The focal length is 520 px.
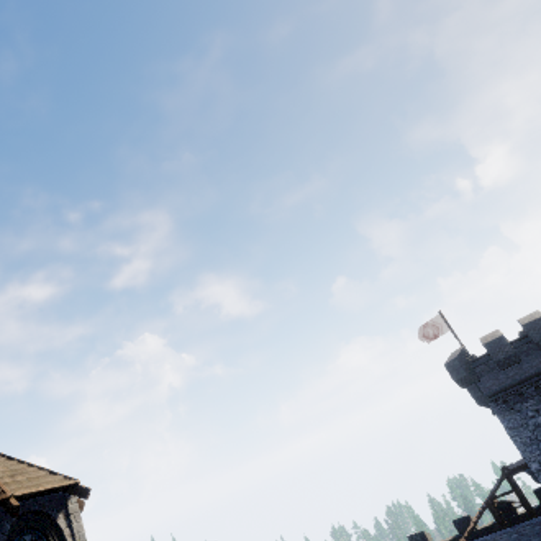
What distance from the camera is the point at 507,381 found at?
36.5m

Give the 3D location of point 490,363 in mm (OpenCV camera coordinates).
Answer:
(13302, 5572, 36970)

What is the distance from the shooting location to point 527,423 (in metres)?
36.2

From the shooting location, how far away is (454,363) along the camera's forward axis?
123 feet

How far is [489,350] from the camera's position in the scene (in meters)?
36.6

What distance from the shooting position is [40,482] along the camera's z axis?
532 inches

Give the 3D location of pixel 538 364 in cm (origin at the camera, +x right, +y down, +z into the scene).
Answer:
(1565, 543, 3607)

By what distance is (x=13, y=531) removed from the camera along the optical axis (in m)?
12.7

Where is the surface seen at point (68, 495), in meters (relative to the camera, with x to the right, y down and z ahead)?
(-5.80, 6.23, 14.50)

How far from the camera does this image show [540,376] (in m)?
36.0

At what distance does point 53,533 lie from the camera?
13695 mm

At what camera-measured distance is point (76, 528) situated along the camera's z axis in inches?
560
